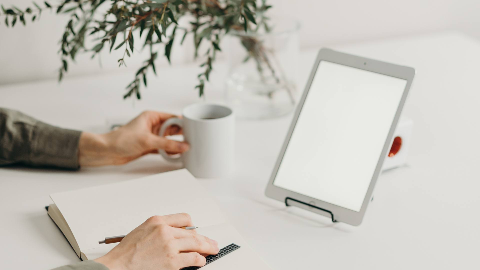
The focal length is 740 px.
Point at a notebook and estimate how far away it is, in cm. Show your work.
Location: (141, 205)
Endpoints: (51, 205), (268, 266)
Size in pixels = sqrt((268 - 51)^2 + (266 - 205)^2) = 225 px
True size ≈ 29.3 cm
Distance = focal length * true size / size in pixels = 740 * 29.3 / 225 = 96.4 cm
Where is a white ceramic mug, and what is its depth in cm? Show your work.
Location: (205, 140)
Endpoints: (198, 103), (213, 177)
Size in pixels = sqrt((213 - 198)^2 + (177 - 103)^2) = 76 px
True size ≈ 10.9 cm
Distance = focal length * true size / size in pixels = 740 * 10.9 / 76 = 106.1 cm
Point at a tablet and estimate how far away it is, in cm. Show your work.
Location: (340, 135)
Endpoints: (308, 208), (373, 60)
Size in pixels = sqrt((373 - 308)^2 + (208 - 60)^2) = 162 px
True size ≈ 21.9 cm
Distance = focal length * true size / size in pixels = 740 * 21.9 / 162 = 100.0 cm
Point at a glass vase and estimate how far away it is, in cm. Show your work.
Location: (263, 70)
Endpoints: (251, 118), (274, 20)
Size in pixels = sqrt((274 - 251)^2 + (118 - 20)^2) = 101 px
True size ≈ 17.6 cm
Distance = focal length * true size / size in pixels = 740 * 17.6 / 101 = 129.0 cm
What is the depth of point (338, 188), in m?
0.98
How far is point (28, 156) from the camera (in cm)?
109.3
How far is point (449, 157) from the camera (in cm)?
113.9
